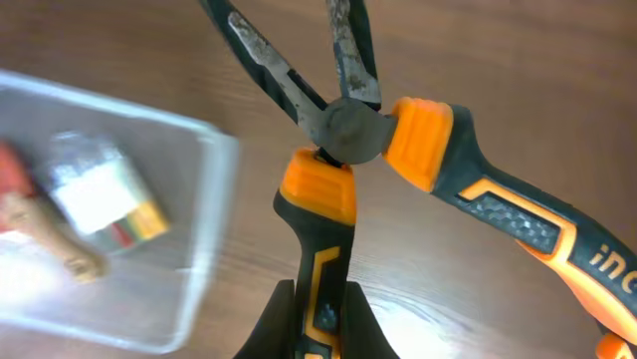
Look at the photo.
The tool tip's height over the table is 0.24 meters.
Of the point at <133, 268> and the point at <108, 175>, the point at <108, 175> is higher.
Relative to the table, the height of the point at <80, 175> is 0.03 meters.
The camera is 0.33 meters above the table.
